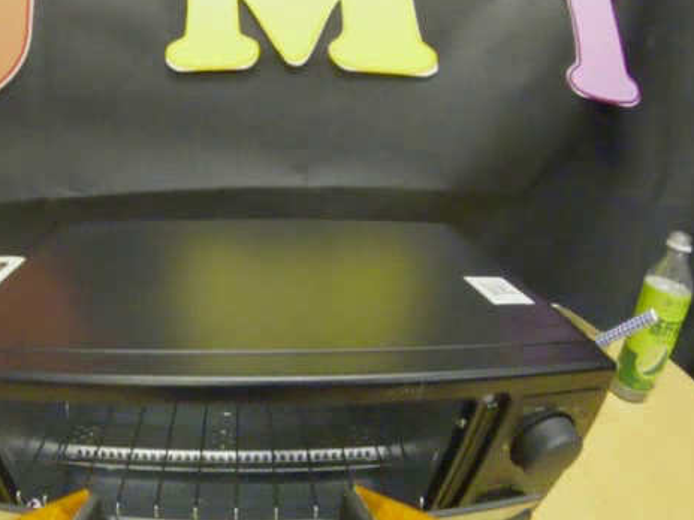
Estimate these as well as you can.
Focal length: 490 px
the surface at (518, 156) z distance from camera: 63.1 cm.
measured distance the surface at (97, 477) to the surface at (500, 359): 24.9 cm.
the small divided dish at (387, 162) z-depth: Not in the image.
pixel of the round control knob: (545, 443)
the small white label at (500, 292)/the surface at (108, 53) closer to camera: The small white label at (500, 292).
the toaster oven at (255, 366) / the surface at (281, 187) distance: 42.3 cm.
